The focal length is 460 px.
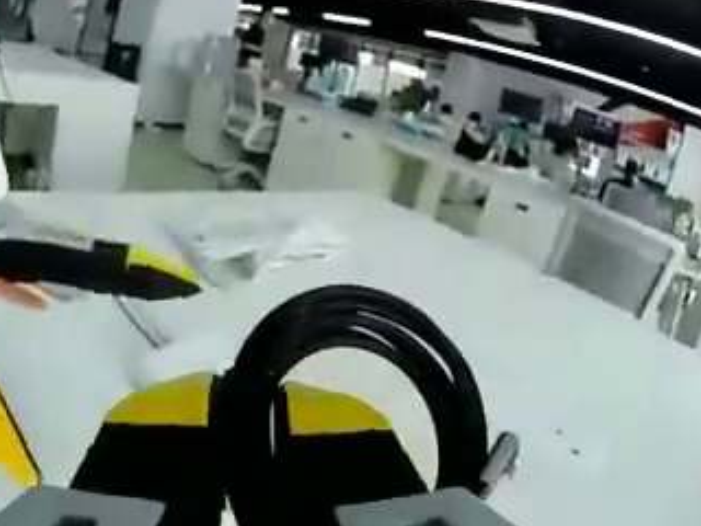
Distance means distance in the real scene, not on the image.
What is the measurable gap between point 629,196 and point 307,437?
156.84 inches

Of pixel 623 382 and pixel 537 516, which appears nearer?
pixel 537 516

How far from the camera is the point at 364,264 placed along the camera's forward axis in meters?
0.714

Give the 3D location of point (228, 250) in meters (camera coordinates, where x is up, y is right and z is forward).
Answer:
(0.013, -0.144, 0.539)

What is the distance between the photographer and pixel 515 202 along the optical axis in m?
2.199

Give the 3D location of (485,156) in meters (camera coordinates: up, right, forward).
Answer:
(0.681, 0.937, 3.019)

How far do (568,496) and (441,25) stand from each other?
567.9cm

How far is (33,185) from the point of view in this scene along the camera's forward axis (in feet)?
5.866

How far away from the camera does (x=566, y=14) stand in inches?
155.91

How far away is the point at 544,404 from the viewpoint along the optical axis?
1.558ft

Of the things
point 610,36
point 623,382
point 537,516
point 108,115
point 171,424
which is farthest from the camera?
point 610,36

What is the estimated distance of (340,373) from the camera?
43.3 centimetres

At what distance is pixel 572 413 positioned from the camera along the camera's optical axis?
0.472 meters

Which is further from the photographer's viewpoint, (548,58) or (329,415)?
(548,58)

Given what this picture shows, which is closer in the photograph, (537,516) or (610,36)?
(537,516)

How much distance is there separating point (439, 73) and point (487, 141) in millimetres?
2521

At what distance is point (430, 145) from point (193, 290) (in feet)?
9.779

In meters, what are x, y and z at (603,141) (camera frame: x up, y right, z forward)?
(1.121, 2.766, 4.314)

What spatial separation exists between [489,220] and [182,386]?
229.1cm

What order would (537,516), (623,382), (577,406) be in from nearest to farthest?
1. (537,516)
2. (577,406)
3. (623,382)

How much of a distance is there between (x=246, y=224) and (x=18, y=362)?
35.7cm

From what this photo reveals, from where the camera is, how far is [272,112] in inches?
131.26

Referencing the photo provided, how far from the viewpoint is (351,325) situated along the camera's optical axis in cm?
14.1
